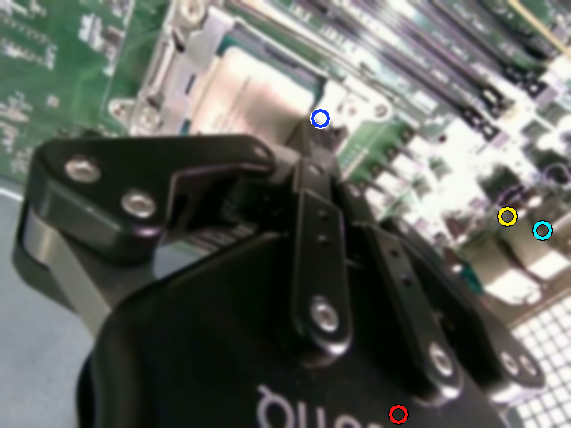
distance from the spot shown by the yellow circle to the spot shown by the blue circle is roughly 12 cm
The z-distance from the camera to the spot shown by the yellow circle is 18 cm.
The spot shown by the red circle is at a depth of 7 cm.
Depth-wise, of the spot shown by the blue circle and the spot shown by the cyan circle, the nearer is the spot shown by the blue circle.
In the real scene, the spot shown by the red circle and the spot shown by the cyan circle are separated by 15 cm, point to point.
